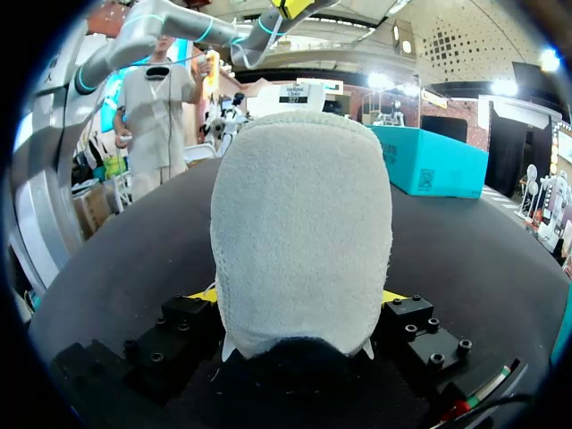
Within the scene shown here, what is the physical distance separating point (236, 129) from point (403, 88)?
5321 millimetres

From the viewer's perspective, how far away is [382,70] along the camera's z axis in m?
4.301

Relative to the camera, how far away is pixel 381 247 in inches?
2.28

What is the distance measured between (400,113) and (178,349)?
4737 millimetres

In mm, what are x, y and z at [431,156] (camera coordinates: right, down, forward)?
(274, -130, 302)

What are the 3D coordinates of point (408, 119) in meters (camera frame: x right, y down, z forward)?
(3.413, -3.109, 4.488)

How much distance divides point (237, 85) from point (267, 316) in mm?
6744

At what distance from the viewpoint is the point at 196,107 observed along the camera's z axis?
3.546m

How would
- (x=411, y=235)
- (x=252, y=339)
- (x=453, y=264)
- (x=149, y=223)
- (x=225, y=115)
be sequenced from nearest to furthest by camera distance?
(x=252, y=339) < (x=453, y=264) < (x=411, y=235) < (x=149, y=223) < (x=225, y=115)

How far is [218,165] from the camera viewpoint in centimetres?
63.3

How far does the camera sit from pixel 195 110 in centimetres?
353.5

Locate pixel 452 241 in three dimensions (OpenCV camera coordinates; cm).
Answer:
(21.2, 3.0, 19.4)

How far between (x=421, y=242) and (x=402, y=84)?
6.708 meters

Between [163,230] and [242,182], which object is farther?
[163,230]

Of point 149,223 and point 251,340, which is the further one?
point 149,223

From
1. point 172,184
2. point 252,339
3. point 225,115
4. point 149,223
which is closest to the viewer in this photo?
point 252,339

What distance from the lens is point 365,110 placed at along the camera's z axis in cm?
507.6

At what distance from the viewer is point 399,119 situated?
337.9 cm

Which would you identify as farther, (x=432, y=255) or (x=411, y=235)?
(x=411, y=235)

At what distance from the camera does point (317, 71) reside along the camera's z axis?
5.079 meters

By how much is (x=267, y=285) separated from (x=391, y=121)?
481.5 centimetres

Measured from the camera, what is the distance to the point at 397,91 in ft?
14.363

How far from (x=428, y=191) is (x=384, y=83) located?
661.9cm
